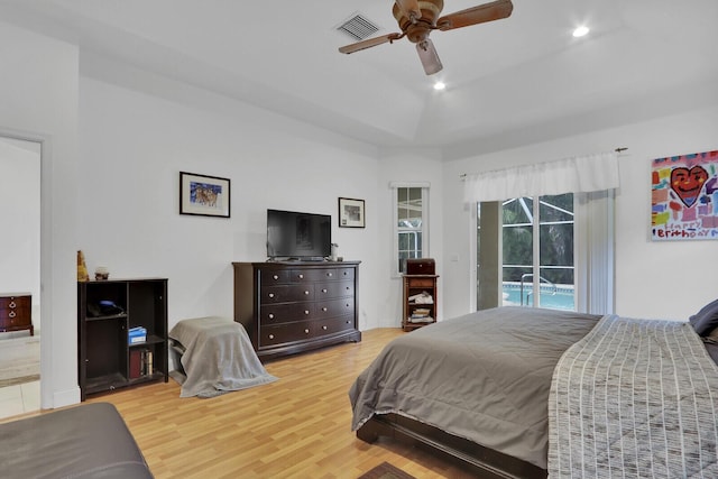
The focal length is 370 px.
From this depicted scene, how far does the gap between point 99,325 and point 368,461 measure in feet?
8.70

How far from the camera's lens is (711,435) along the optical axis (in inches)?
50.4

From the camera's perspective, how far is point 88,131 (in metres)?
3.26

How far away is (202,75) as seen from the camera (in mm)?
3684

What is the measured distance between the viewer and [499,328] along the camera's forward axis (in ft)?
8.04

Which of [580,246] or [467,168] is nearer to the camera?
[580,246]

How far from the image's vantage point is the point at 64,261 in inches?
112

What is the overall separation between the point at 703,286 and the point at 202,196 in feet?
17.2

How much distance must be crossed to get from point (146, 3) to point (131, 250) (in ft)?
6.76

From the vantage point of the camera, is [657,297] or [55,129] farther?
[657,297]

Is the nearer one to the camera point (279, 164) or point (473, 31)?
point (473, 31)

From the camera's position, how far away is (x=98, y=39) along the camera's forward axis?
10.0ft

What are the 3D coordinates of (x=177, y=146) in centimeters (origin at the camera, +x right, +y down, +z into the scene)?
(-185, -95, 380)

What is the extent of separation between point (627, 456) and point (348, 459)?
4.44 feet

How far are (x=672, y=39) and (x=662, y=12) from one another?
1.58ft

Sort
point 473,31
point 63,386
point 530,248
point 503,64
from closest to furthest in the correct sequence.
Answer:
1. point 63,386
2. point 473,31
3. point 503,64
4. point 530,248

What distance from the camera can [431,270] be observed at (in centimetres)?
559

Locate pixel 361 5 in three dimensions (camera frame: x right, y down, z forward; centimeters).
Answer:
(2, -194, 309)

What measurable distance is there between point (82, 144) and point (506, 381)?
3740 mm

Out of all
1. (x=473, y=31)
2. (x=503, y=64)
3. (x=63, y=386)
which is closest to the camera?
(x=63, y=386)

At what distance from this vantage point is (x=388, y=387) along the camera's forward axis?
2191 millimetres

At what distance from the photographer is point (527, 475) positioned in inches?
64.6

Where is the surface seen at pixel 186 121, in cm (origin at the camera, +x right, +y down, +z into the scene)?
(-179, -122, 387)
